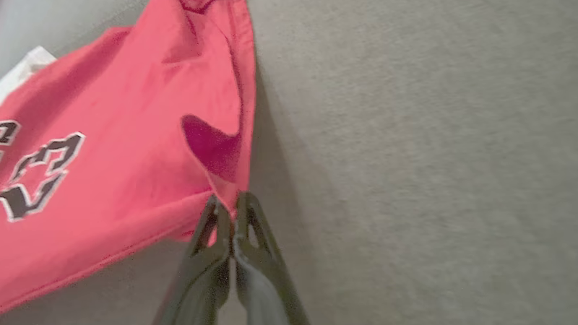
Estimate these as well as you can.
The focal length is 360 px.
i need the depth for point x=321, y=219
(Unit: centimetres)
18.1 centimetres
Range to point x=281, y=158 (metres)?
0.204 metres
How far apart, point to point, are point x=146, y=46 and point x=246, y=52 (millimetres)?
96 millimetres
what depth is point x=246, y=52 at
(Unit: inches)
10.1 inches
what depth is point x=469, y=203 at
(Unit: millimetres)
168 millimetres
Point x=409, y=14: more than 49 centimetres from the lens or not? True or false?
false
